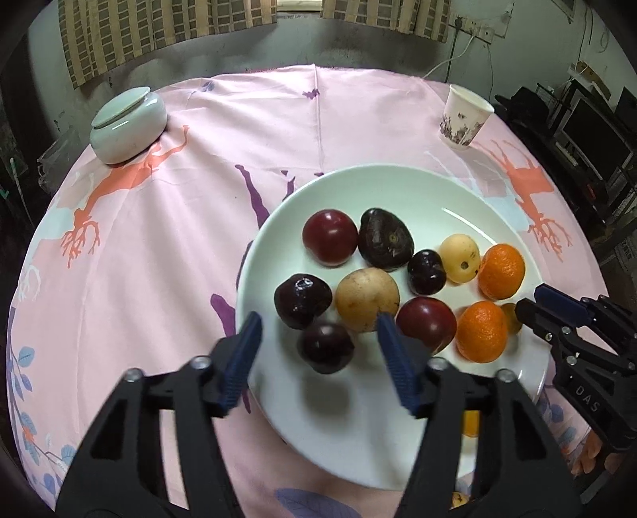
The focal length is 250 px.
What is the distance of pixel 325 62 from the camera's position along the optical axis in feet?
2.46

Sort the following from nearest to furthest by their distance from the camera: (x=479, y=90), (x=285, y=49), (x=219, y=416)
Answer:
1. (x=219, y=416)
2. (x=285, y=49)
3. (x=479, y=90)

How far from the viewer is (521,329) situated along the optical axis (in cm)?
15.3

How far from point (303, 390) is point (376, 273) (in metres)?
0.09

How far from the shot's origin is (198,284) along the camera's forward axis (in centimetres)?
17.1

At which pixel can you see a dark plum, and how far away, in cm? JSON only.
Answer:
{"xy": [326, 346], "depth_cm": 11.7}

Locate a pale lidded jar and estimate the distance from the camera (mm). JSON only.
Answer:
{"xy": [127, 125], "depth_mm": 225}

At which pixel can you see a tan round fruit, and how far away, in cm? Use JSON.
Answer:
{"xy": [366, 299], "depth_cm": 13.8}

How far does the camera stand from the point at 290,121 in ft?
0.98

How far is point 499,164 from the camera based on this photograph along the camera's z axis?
0.918 ft

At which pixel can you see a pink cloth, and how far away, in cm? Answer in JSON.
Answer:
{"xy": [167, 247], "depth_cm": 18.9}

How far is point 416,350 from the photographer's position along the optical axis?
8.3 cm

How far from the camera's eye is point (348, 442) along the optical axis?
0.12 metres

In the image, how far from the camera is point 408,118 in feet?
1.07

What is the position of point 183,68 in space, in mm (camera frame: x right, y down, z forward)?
(-539, -734, 655)

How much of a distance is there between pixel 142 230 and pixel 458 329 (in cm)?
29.1

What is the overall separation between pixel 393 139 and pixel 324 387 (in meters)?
0.30

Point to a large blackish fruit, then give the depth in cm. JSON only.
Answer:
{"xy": [385, 239], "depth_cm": 16.8}

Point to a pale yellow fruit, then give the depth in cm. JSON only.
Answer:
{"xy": [460, 258], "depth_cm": 15.9}

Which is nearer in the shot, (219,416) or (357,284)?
(219,416)

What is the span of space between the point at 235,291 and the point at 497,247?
209mm

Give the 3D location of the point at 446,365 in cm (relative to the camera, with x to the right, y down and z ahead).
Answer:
(4.4, 3.9, 6.9)

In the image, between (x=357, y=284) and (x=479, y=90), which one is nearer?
(x=357, y=284)
